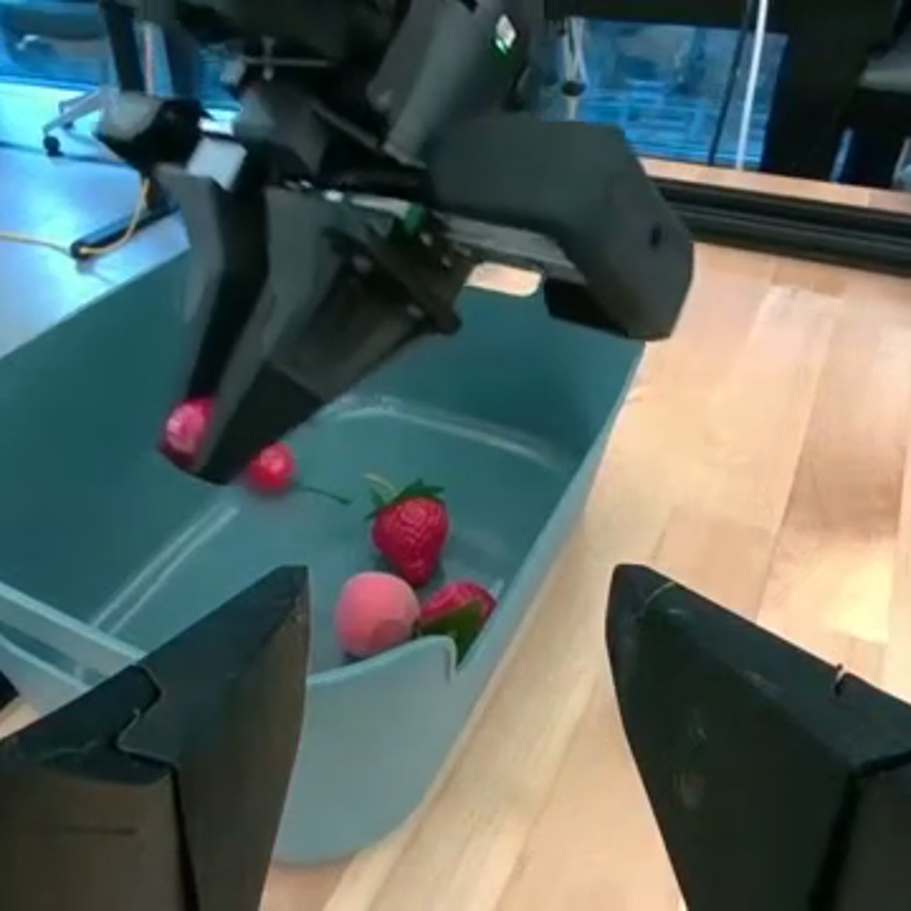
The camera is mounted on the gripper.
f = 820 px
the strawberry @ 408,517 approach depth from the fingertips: 220 mm
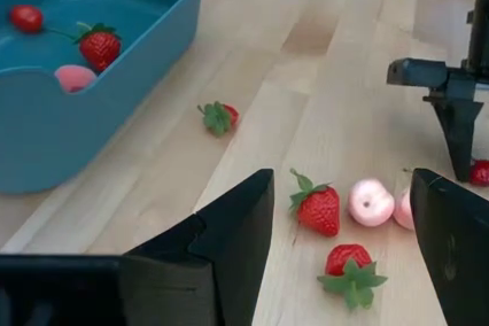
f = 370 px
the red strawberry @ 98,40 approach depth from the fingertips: 226 mm
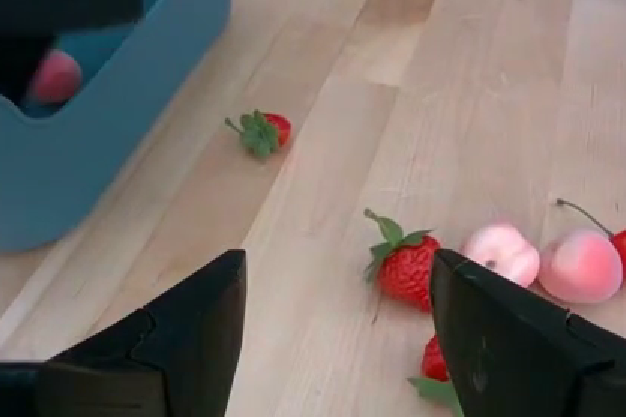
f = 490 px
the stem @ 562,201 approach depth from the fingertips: 140 mm
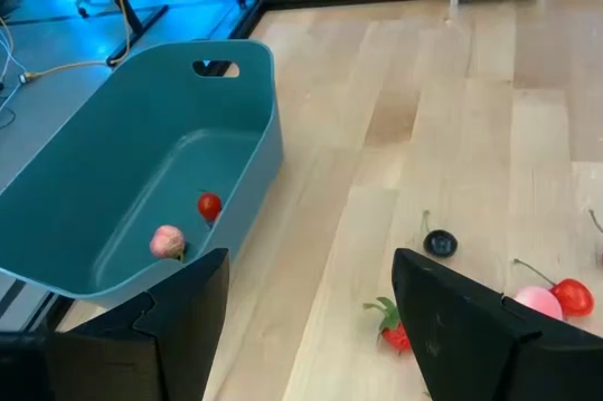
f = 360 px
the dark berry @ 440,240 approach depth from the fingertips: 167 mm
